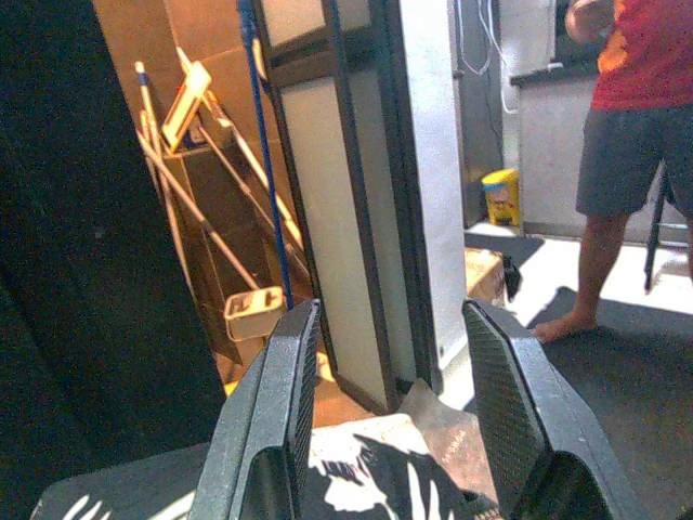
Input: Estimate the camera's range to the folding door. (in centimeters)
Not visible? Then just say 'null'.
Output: 96.7 centimetres.
